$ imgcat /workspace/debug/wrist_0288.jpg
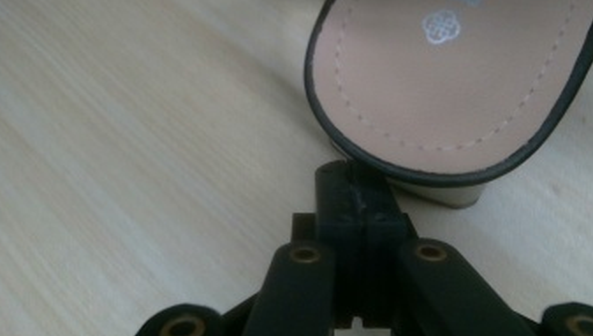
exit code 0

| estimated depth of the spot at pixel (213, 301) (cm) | 13.0 |
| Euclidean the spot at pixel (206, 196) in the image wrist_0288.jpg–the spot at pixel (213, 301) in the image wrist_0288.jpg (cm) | 3.6 |
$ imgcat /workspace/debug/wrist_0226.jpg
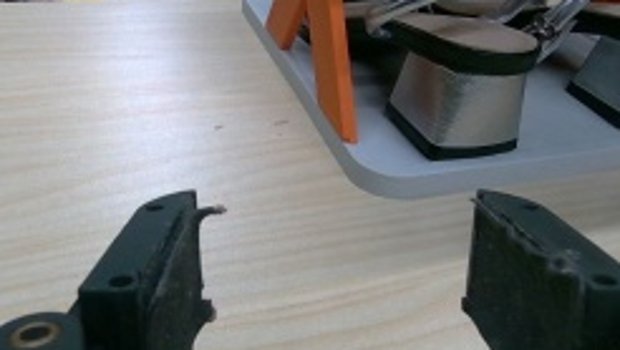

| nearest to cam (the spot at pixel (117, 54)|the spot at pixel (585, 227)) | spot at pixel (585, 227) |
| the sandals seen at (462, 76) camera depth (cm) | 24.0 |
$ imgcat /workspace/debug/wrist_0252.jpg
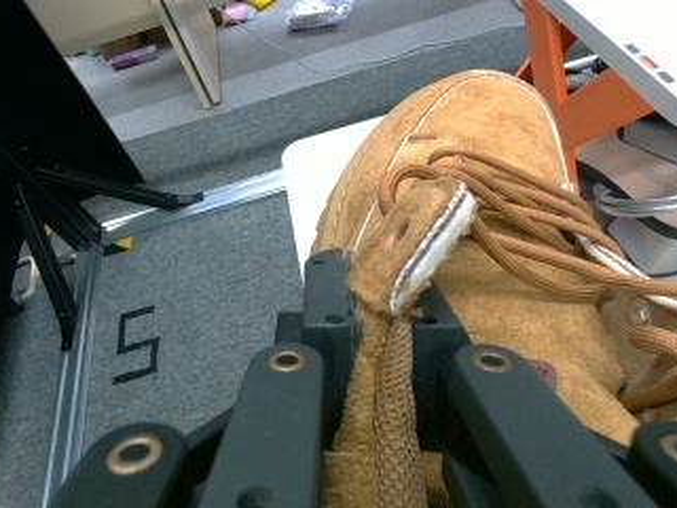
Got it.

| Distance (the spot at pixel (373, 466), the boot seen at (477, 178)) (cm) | 11.6 |
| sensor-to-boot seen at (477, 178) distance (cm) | 16.3 |
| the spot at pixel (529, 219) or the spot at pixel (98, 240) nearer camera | spot at pixel (529, 219) |
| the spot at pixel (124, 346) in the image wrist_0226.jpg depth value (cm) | 7.0 |
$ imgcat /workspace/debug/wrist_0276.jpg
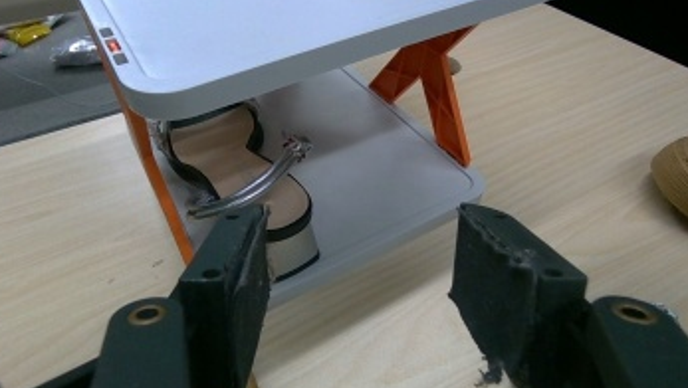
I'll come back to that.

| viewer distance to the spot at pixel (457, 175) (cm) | 36.6 |
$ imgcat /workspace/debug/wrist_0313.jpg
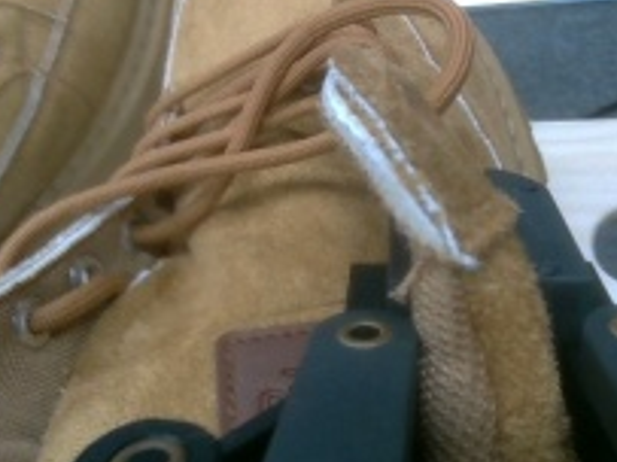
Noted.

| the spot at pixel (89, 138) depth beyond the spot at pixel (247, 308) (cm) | 12.1 |
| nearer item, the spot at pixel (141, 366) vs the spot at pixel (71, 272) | spot at pixel (141, 366) |
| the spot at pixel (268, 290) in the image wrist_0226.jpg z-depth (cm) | 19.8 |
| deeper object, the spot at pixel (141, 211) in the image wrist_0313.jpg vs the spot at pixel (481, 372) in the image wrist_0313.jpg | spot at pixel (141, 211) in the image wrist_0313.jpg |
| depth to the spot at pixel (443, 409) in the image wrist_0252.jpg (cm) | 8.0 |
